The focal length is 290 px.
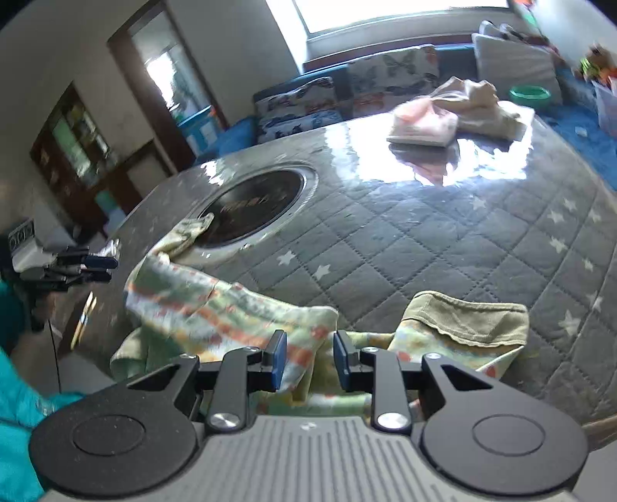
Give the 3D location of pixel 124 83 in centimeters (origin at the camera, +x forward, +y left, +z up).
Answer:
(200.0, 185.4, 186.5)

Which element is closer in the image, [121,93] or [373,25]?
[373,25]

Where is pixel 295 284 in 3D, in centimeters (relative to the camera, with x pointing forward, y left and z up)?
(30.0, 1.3, -1.7)

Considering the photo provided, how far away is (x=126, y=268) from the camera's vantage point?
1.742 ft

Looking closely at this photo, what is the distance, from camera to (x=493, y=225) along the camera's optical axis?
249 millimetres

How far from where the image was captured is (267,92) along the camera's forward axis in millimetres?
1826

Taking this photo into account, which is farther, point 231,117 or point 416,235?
point 231,117

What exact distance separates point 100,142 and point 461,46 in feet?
12.885

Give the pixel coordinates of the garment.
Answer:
(215,308)

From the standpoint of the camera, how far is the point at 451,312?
196mm

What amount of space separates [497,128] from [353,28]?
2.338m

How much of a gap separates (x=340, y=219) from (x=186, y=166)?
115.66 inches

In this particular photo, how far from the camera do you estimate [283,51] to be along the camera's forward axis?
5.524ft

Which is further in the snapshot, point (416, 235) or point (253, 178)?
point (253, 178)

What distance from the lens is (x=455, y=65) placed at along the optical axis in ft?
4.282

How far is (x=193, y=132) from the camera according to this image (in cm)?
302.5

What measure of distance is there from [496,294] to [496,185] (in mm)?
168

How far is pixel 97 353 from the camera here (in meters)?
0.359
